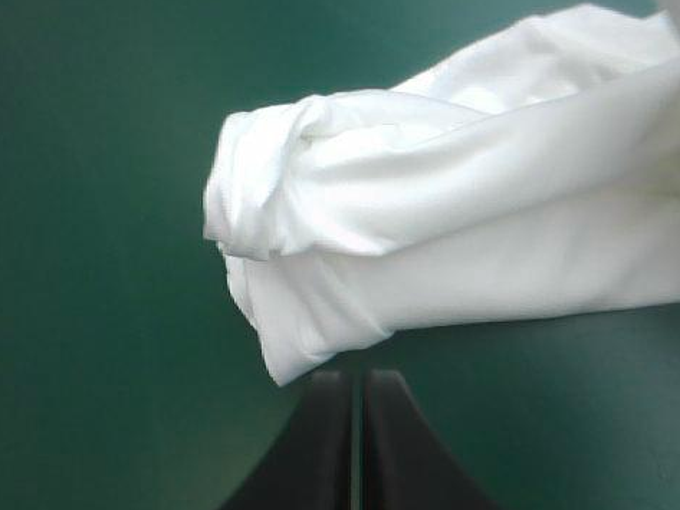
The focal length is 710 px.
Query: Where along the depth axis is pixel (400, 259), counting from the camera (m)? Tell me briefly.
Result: The distance from the camera to pixel (400, 259) is 0.346 m.
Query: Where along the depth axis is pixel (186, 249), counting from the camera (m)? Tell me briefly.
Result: Looking through the camera, pixel (186, 249) is about 0.420 m away.
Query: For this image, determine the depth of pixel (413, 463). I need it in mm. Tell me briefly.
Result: In camera coordinates, pixel (413, 463) has a depth of 87 mm.
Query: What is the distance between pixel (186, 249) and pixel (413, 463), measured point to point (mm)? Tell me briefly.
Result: The segment joining pixel (186, 249) and pixel (413, 463) has a length of 349 mm.
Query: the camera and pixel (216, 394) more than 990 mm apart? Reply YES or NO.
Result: NO
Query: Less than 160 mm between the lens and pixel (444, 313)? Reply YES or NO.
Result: NO
